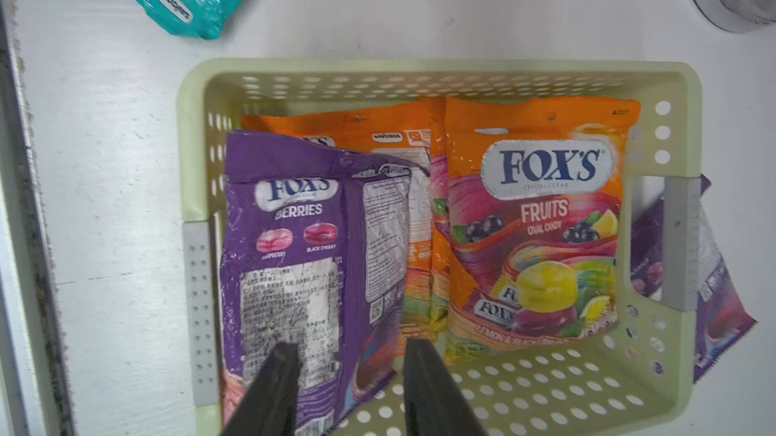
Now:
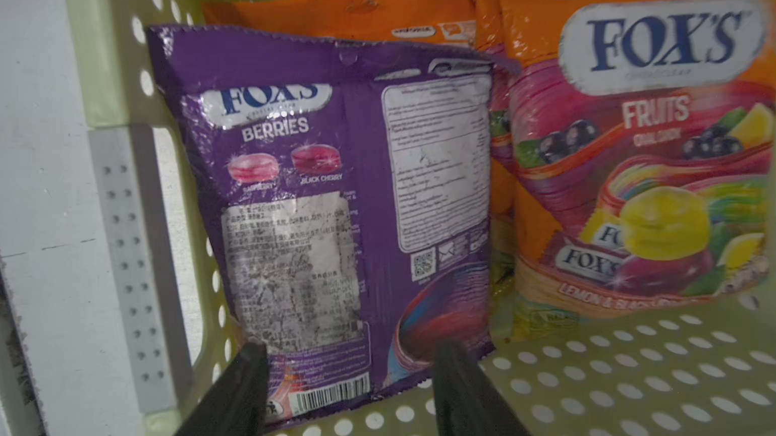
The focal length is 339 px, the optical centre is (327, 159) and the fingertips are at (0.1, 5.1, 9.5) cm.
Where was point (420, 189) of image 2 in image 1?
[379, 254]
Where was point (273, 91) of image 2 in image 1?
[303, 184]
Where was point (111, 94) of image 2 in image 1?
[198, 201]
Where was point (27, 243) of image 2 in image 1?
[78, 274]
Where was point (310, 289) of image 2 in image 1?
[303, 336]
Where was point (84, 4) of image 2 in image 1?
[189, 143]
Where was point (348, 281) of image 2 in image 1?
[332, 327]
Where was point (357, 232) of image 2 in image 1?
[341, 288]
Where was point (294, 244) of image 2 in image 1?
[297, 300]
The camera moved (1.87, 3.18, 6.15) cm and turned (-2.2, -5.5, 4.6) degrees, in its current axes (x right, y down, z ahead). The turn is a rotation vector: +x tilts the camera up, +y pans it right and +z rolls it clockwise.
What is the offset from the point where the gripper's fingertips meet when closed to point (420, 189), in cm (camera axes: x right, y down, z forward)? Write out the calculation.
Same point in image 1: (379, 254)
Lens distortion: small, but non-square pixels can throw off triangulation
Depth by eye ≈ 13.9 cm
Right of the camera = (x - centre x) * depth / focal length = (420 - 327) * 13.9 / 339 = 3.8 cm
Down from the camera = (y - centre y) * depth / focal length = (189 - 159) * 13.9 / 339 = 1.2 cm
Offset = (right, down, depth) - fingertips = (3.8, 1.2, 13.9) - (0.1, 5.1, 9.5) = (3.7, -3.9, 4.4) cm
Between the fingers? no
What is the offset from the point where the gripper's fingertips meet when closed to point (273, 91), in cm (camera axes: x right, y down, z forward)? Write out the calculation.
Same point in image 1: (303, 184)
Lens distortion: small
Without the rotation = (303, 184) rotated by (2.2, 5.5, -4.6) degrees = (337, 171)
Disparity in y = 171 - 91 = 80 px
Pixels from centre = 171 - 159 = 12 px
Depth = (focal length * move down - pixels from centre * move ahead) / disparity = (339 * 3.18 - 12 * 6.15) / 80 = (1078.02 - 73.8) / 80 = 1004.22 / 80 = 12.6 cm
Right of the camera = (x - centre x) * depth / focal length = (273 - 327) * 12.6 / 339 = -2.0 cm
Down from the camera = (y - centre y) * depth / focal length = (91 - 159) * 12.6 / 339 = -2.5 cm
Offset = (right, down, depth) - fingertips = (-2.0, -2.5, 12.6) - (0.1, 5.1, 9.5) = (-2.1, -7.6, 3.1) cm
Between the fingers? no
